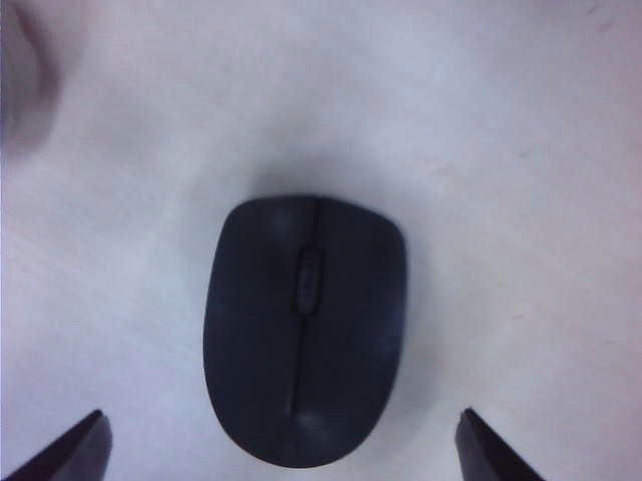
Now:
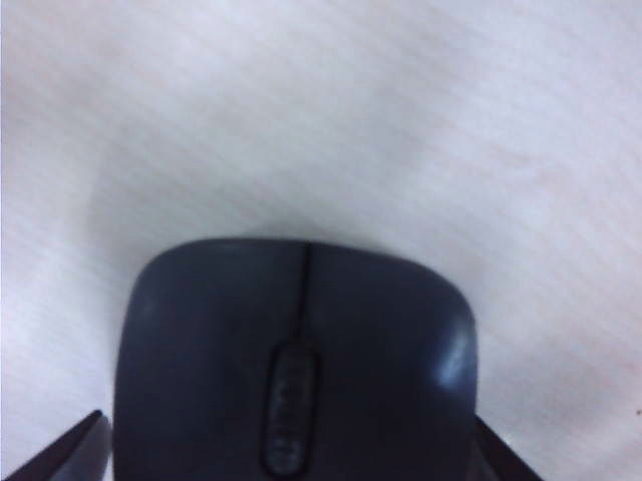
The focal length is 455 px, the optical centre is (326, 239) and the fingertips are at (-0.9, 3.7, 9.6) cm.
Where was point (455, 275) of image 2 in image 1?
[398, 223]
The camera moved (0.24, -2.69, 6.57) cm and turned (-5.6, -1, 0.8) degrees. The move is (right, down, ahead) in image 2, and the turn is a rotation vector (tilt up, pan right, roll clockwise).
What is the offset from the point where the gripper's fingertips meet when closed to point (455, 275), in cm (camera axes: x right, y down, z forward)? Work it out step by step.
Match in image 1: (398, 223)
Lens distortion: small
Without the rotation = (398, 223) rotated by (5.6, 1, -0.8) degrees = (406, 177)
Disparity in y = 177 - 275 = -98 px
Pixels from centre = 177 - 239 = -62 px
Depth = (focal length · move down - pixels from centre · move ahead) / disparity = (455 · (-2.69) - (-62) · 6.57) / (-98) = (-1223.95 - (-407.34)) / (-98) = -816.61 / (-98) = 8.3 cm
Right of the camera = (x - centre x) · depth / focal length = (455 - 326) · 8.3 / 455 = 2.4 cm
Down from the camera = (y - centre y) · depth / focal length = (275 - 239) · 8.3 / 455 = 0.7 cm
Offset = (right, down, depth) - fingertips = (2.4, 0.7, 8.3) - (-0.9, 3.7, 9.6) = (3.3, -3.0, -1.3) cm
Between the fingers? no
